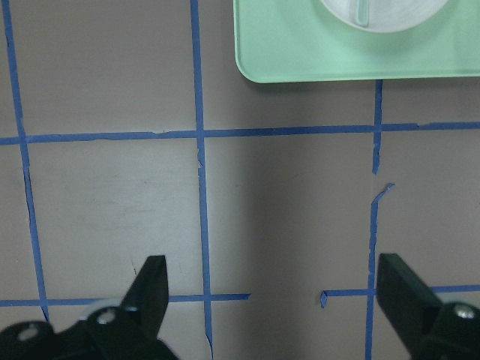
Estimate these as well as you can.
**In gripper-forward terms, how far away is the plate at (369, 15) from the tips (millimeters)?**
343 millimeters.

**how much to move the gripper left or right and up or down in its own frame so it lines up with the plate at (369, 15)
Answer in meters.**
Right by 0.141 meters; up by 0.185 meters.

